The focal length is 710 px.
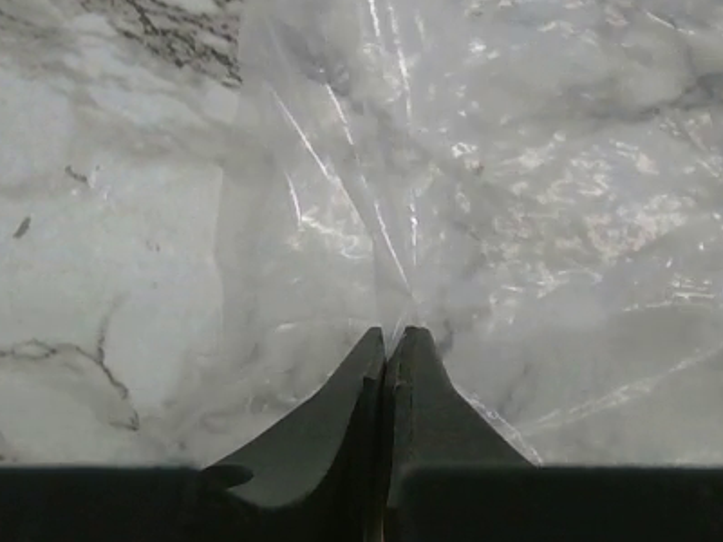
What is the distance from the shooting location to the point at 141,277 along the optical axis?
0.198 metres

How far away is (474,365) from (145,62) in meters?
0.125

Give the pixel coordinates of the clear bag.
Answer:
(620, 174)

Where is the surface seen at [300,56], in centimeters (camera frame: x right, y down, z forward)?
(-1.7, -6.1, 20.2)

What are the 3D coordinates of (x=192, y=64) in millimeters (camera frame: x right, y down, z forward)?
(-47, -58, 201)

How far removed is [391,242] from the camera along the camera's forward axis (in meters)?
0.199

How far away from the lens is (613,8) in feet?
0.670

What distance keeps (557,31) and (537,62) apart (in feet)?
0.038

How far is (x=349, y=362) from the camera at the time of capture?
0.398ft

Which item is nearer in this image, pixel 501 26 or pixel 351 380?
pixel 351 380

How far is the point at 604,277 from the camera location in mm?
200

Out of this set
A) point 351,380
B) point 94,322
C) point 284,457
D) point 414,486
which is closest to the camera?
point 414,486

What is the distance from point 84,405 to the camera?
0.643ft

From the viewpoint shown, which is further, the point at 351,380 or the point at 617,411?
the point at 617,411

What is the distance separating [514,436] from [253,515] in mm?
165

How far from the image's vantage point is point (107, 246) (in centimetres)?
19.8

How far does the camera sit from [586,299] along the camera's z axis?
0.654 feet

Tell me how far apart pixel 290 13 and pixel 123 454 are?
13.0 centimetres
